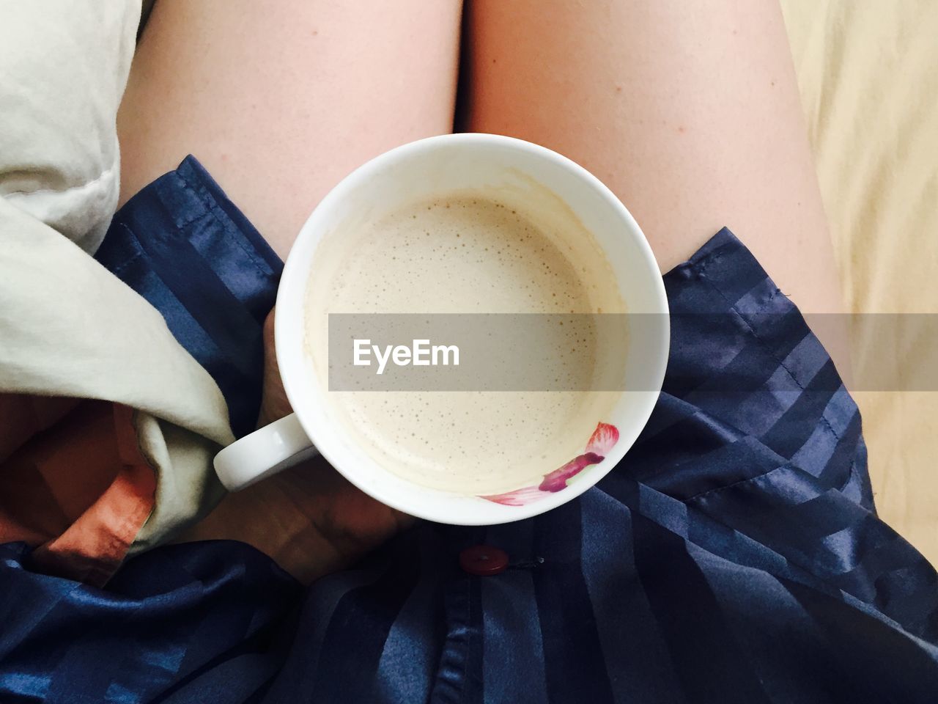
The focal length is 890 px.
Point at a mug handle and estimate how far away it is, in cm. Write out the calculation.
Location: (264, 453)
Edge pixels: (218, 474), (305, 433)
Size in pixels = √((305 - 218)² + (474 - 433)²) = 96 px
Physical size ≈ 2.3 cm
Distance from the camera = focal length · physical size / size in pixels = 890 · 2.3 / 96 = 21.3 cm
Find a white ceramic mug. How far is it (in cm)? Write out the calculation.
Location: (399, 191)
Edge pixels: (230, 487), (620, 202)
Size in pixels = √((620 - 230)² + (487 - 202)²) = 483 px
Physical size ≈ 12.1 cm
Distance from the camera = focal length · physical size / size in pixels = 890 · 12.1 / 483 = 22.3 cm
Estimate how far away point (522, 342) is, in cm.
25.1
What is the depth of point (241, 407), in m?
0.27
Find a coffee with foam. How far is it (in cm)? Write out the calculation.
Location: (463, 281)
Edge pixels: (446, 194), (489, 493)
Size in pixels = √((489 - 446)² + (493 - 194)²) = 302 px
Physical size ≈ 8.5 cm
Distance from the camera = focal length · physical size / size in pixels = 890 · 8.5 / 302 = 25.0 cm
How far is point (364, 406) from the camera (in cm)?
25.1
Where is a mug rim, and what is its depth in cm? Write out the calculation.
Location: (299, 290)
Edge pixels: (288, 257), (645, 419)
Size in pixels = √((645 - 288)² + (419 - 257)²) = 392 px
Physical size ≈ 9.6 cm
Distance from the camera = focal length · physical size / size in pixels = 890 · 9.6 / 392 = 21.8 cm
